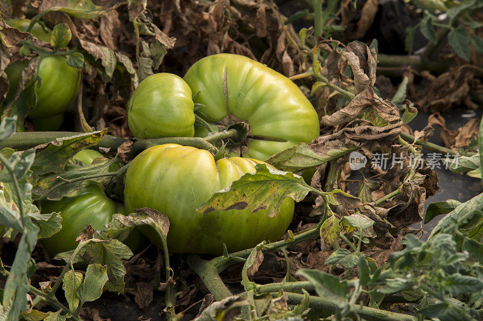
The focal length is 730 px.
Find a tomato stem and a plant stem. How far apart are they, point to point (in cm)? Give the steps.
Tomato stem: pixel (209, 276), depth ≈ 45.7 cm
Plant stem: pixel (265, 249), depth ≈ 45.7 cm
Gap in the image plane ≈ 3.9 cm
Depth gap = 45.7 − 45.7 = 0.0 cm
Straight-line distance = √(gap in the image plane² + depth gap²) = √(3.9² + 0.0²) = 3.9 cm
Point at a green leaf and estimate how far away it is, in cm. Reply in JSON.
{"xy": [259, 191], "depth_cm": 42.6}
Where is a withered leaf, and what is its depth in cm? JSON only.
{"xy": [361, 64], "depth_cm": 52.3}
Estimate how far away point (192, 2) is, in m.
0.65
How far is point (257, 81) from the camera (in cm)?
54.6
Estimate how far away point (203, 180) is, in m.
0.46
